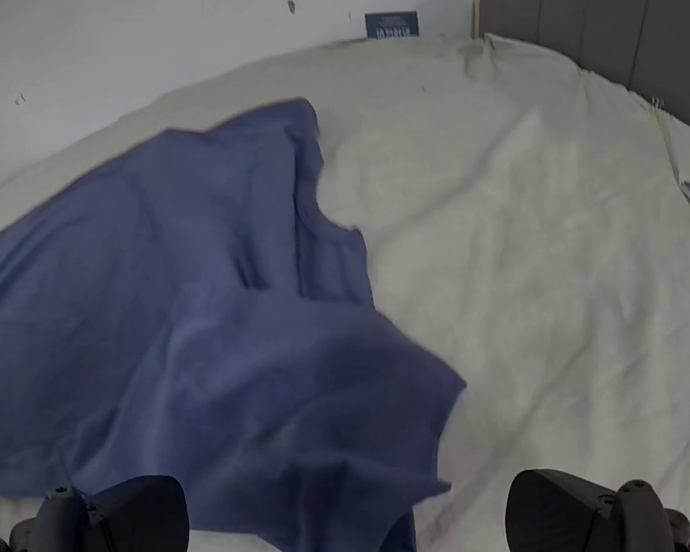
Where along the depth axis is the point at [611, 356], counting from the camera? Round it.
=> 0.15 meters
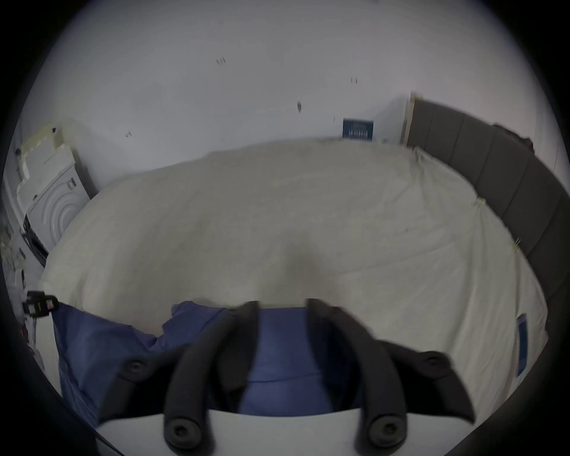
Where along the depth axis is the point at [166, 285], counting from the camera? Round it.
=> 0.22 meters
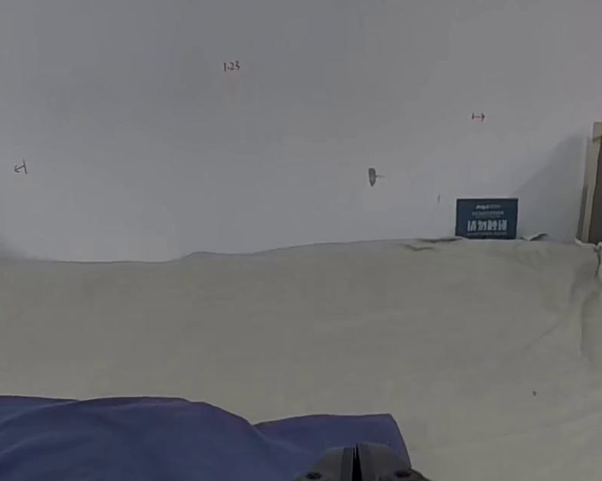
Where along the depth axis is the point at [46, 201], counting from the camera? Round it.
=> 1.10 meters
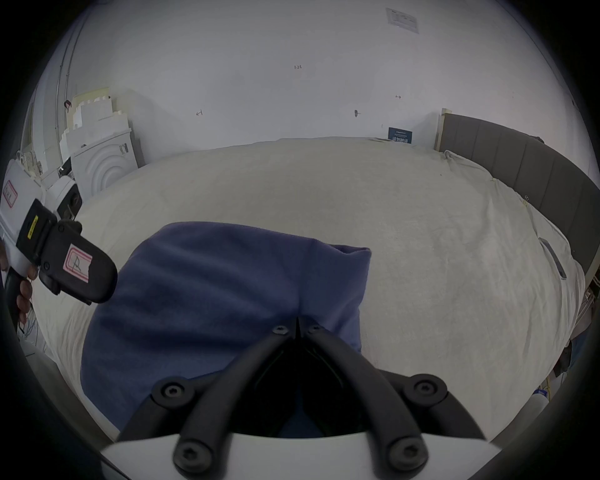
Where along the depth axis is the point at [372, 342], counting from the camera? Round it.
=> 0.11 meters
